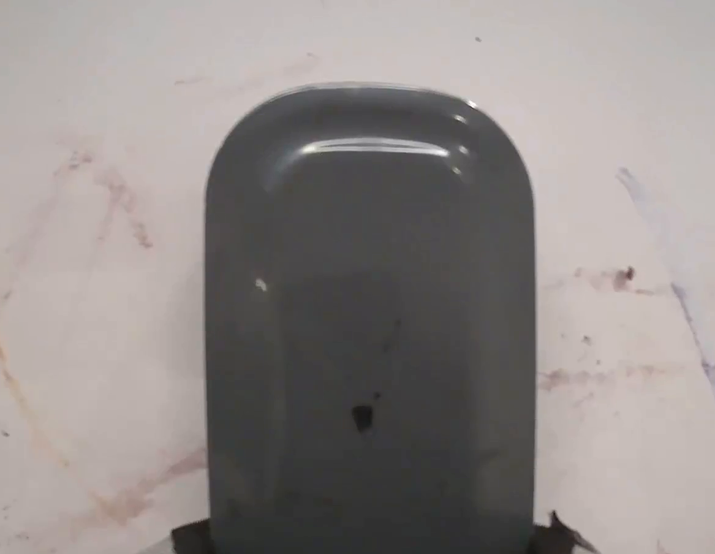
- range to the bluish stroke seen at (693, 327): 13 centimetres
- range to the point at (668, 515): 13 centimetres
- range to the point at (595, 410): 13 centimetres
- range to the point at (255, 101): 13 centimetres
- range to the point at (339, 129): 11 centimetres
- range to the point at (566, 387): 13 centimetres
